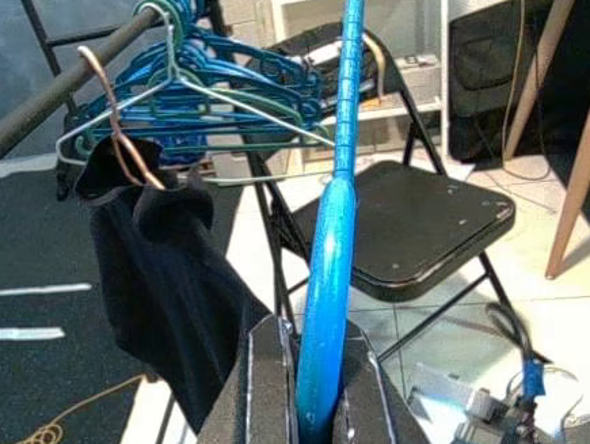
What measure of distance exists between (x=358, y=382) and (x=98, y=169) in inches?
19.01

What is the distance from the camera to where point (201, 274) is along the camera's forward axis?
0.49 m

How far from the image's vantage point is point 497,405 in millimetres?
318

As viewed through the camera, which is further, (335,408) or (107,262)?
(107,262)

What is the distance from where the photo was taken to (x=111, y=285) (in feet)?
1.77

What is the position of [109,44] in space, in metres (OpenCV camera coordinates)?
(-0.168, -0.159, 0.496)

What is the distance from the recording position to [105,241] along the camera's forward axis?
522 millimetres

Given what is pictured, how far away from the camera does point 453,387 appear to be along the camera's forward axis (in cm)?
32.1

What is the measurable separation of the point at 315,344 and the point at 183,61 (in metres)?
0.57

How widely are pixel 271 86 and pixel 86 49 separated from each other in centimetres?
19.0

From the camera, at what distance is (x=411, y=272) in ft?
3.09

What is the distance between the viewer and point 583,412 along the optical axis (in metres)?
0.34

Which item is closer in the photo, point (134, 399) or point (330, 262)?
point (330, 262)

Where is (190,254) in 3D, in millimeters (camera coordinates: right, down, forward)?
(-94, 30, 486)

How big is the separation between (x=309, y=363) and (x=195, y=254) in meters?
0.42

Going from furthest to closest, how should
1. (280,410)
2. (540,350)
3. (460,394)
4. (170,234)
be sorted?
(540,350) > (170,234) > (460,394) > (280,410)

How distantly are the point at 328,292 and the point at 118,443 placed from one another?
120.2cm

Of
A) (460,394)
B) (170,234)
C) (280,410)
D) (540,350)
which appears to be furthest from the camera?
(540,350)

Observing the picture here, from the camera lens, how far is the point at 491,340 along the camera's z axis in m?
1.29

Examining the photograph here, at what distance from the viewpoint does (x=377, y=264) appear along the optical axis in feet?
3.21

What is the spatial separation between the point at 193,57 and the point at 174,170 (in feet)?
0.53

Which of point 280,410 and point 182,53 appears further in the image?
point 182,53

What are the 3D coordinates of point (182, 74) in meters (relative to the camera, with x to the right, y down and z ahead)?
(-0.120, -0.154, 0.584)
